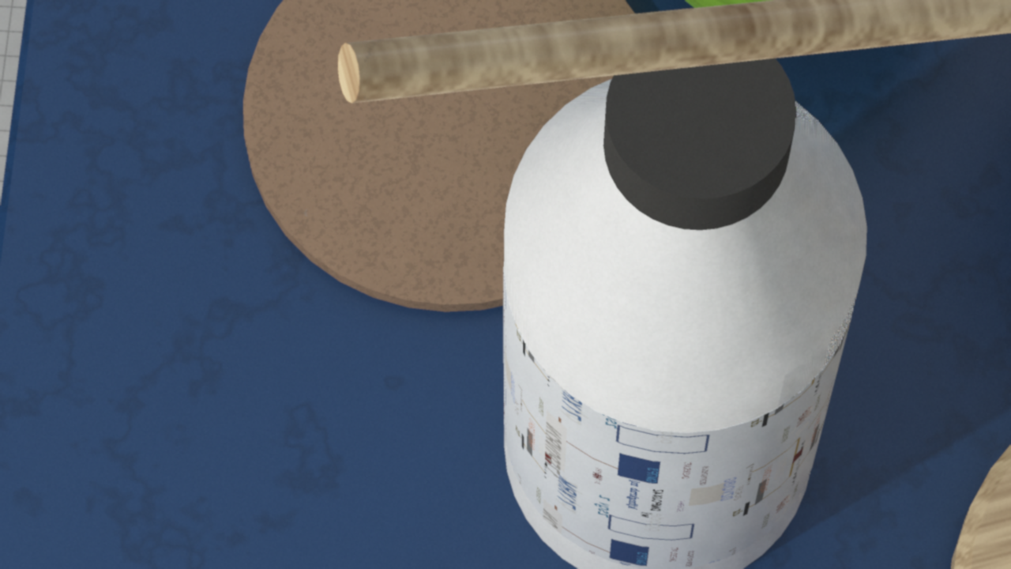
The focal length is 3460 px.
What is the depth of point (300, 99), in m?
0.72
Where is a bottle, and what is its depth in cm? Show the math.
Pixel: (674, 315)
Opposite edges: (504, 313), (851, 313)
Span in pixels = 851 - 504 = 347 px
Physical span ≈ 6.2 cm
Depth = focal length * physical span / span in pixels = 3460 * 6.2 / 347 = 61.8 cm
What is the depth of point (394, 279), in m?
0.70
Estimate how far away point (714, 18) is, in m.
0.35
